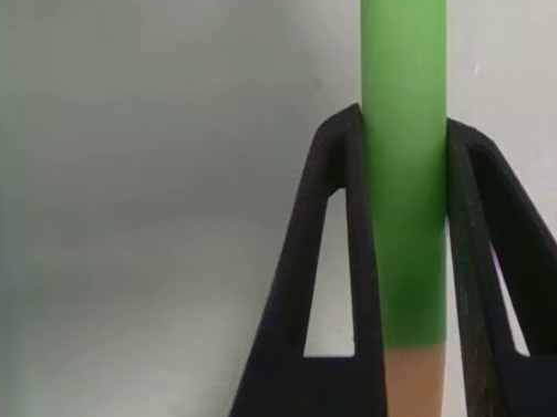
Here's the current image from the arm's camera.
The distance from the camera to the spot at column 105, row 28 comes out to 17.3 cm.
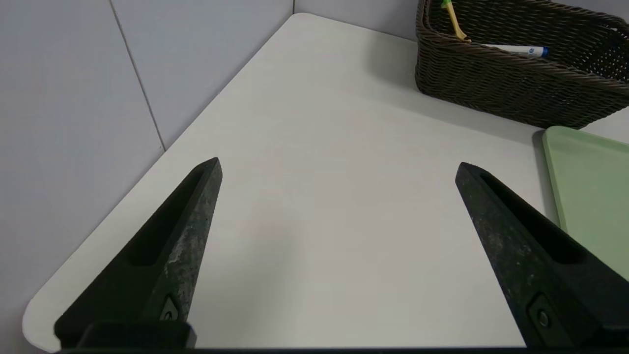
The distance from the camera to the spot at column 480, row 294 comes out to 27.8 cm.
